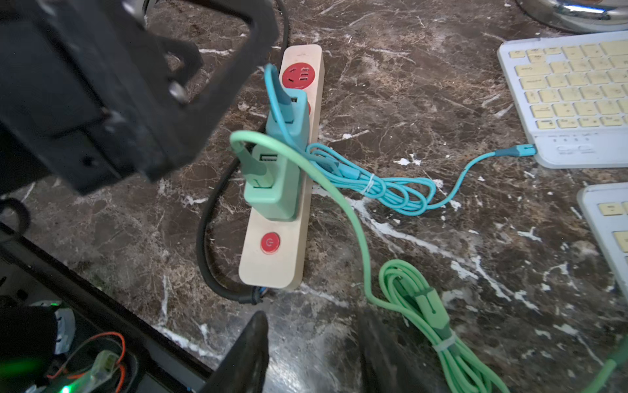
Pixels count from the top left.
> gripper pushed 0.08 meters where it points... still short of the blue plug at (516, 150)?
Yes.
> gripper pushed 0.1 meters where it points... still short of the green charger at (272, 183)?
No.
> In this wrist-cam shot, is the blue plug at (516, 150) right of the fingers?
Yes.
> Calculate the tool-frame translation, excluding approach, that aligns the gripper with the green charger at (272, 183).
2.6 centimeters left, then 3.3 centimeters up.
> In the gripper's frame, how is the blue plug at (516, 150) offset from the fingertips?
18.1 centimeters right, then 3.4 centimeters up, then 13.1 centimeters forward.
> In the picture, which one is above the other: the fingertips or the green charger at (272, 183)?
The green charger at (272, 183).
